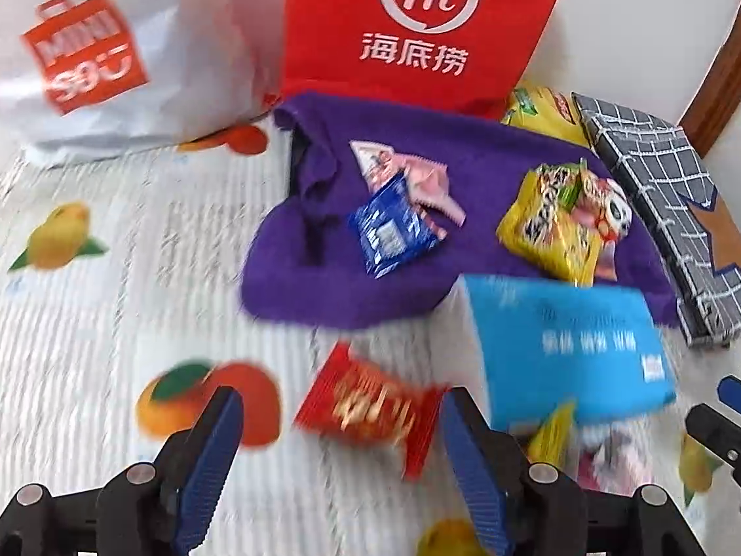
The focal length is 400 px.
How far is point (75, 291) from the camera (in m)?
0.231
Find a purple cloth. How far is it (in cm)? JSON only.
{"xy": [303, 272], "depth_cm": 22.2}
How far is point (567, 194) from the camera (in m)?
0.313
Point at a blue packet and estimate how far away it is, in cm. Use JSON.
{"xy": [398, 231], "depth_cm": 26.2}
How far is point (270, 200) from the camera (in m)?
0.302
